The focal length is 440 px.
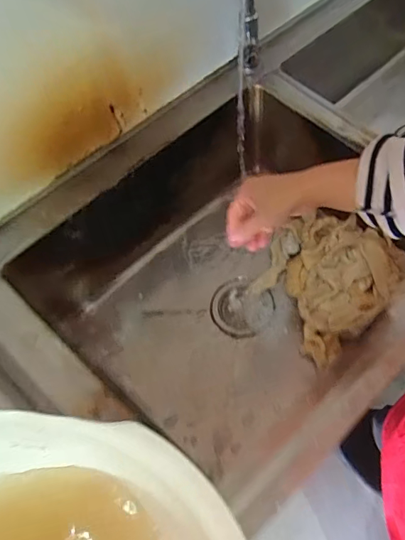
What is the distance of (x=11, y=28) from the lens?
22.50 inches

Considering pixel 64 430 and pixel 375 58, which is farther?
pixel 375 58

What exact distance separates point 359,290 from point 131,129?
17.30 inches

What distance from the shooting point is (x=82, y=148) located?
711 mm

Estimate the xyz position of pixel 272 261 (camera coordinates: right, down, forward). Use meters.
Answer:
(0.134, -0.011, 0.816)

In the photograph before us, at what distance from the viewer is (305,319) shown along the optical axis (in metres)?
0.723

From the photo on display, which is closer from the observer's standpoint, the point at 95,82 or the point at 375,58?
the point at 95,82

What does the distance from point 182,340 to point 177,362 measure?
0.128ft

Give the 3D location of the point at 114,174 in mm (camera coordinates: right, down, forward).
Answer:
(-123, -135, 713)

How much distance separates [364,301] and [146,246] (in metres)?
0.403

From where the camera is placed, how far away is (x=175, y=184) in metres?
0.813

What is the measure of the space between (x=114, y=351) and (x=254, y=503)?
0.395 meters

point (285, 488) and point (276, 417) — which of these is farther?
point (276, 417)

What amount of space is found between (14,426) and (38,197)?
436 millimetres

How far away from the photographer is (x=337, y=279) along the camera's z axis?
73.6 centimetres

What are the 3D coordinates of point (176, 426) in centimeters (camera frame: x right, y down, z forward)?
(-3.9, 25.3, 68.9)

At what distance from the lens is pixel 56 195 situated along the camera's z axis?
2.246 ft

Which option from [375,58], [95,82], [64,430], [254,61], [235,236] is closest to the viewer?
[64,430]

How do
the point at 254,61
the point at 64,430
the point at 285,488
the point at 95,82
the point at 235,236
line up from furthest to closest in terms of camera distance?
the point at 254,61, the point at 95,82, the point at 235,236, the point at 285,488, the point at 64,430

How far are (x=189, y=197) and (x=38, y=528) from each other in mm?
637

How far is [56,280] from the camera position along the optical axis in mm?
734

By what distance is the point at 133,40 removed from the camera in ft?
2.405

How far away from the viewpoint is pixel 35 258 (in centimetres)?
67.1
